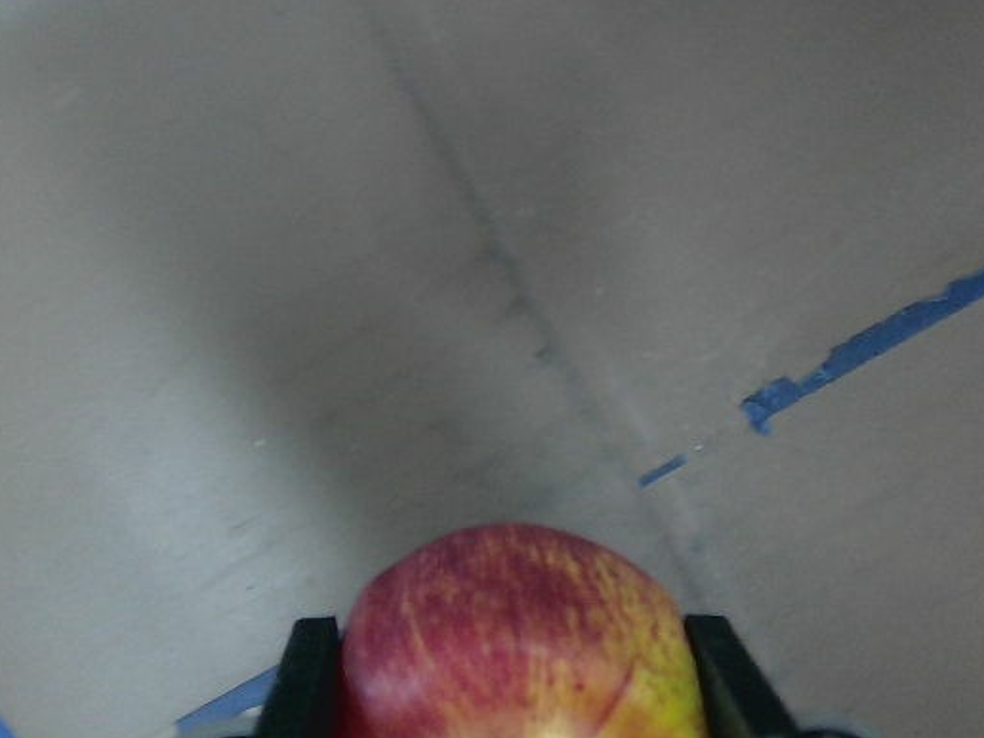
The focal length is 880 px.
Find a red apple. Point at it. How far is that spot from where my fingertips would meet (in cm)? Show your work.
Where the fingertips would meet: at (517, 650), depth ≈ 16.0 cm
Red apple: at (517, 658), depth ≈ 13.2 cm
Forward = object depth − fingertip depth = 13.2 − 16.0 = -2.8 cm
Right of the fingertips ≈ -0.2 cm
Down from the fingertips ≈ -0.9 cm
Total distance = √(forward² + right² + down²) = √((-2.8)² + (-0.2)² + (-0.9)²) = 2.9 cm
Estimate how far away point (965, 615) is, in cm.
31.2
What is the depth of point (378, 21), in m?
0.267
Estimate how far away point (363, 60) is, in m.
0.269
